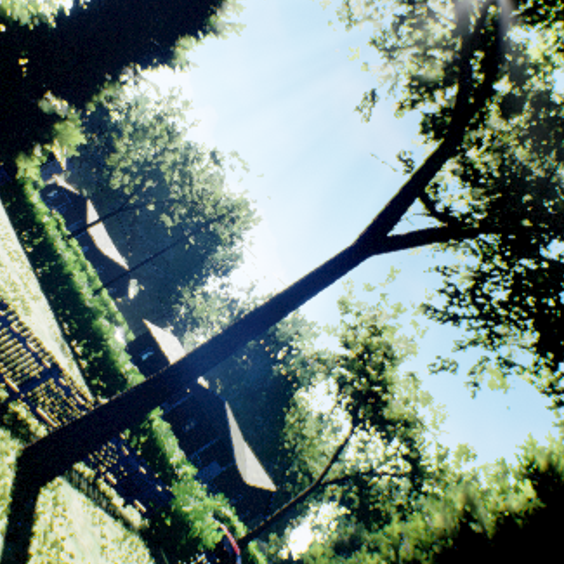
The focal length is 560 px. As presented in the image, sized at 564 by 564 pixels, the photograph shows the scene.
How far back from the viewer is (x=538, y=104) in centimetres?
1531

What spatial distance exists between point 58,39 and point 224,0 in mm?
9987

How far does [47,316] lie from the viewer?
78.5 feet

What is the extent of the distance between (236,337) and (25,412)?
534 centimetres

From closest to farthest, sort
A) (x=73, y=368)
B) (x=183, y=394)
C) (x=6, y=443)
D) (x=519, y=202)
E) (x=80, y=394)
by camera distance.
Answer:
(x=6, y=443) < (x=519, y=202) < (x=80, y=394) < (x=73, y=368) < (x=183, y=394)

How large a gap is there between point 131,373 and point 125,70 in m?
16.7

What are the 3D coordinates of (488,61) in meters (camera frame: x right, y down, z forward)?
(5.23, -5.83, 15.35)

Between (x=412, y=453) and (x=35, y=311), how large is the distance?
29.4 metres

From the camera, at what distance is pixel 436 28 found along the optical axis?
1804 cm

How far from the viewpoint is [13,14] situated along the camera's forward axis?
26478 mm

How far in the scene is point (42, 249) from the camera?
30365mm

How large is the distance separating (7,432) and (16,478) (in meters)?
1.13

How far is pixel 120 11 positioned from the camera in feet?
88.0

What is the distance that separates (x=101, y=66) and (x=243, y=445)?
40798 mm

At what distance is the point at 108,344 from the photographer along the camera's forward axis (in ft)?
86.6

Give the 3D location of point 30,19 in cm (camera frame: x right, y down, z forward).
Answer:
(-1362, -1422, 2730)

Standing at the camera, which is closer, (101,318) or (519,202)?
(519,202)

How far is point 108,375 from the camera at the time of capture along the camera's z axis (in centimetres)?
2507

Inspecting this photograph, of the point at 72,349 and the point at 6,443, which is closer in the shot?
the point at 6,443

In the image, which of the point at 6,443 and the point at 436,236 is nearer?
the point at 6,443

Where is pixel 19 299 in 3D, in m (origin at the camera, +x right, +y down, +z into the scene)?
(-9.76, 0.64, 19.32)

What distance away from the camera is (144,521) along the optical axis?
18.7 m

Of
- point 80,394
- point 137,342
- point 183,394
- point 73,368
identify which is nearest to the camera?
point 80,394
